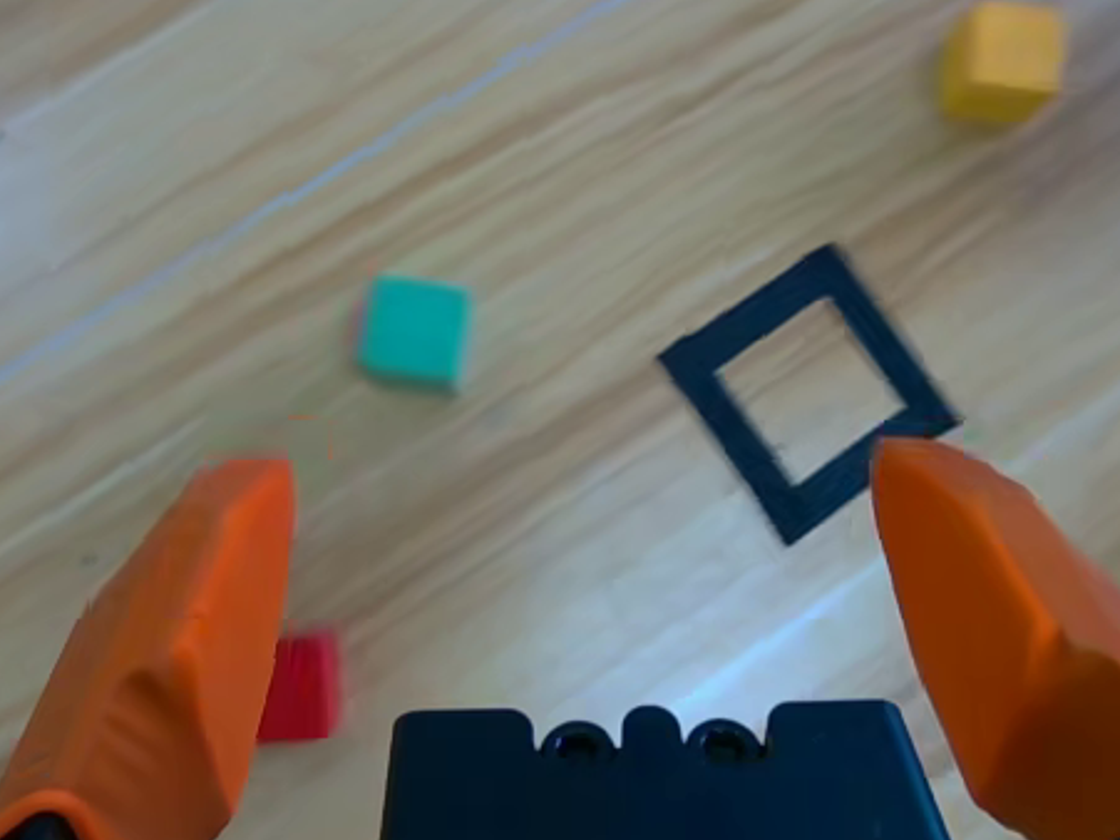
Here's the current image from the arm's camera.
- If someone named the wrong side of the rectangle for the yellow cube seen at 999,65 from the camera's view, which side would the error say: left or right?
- Left.
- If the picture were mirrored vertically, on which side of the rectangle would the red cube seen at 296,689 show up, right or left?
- Left.
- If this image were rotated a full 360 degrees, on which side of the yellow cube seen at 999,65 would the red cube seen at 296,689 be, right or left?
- Left.
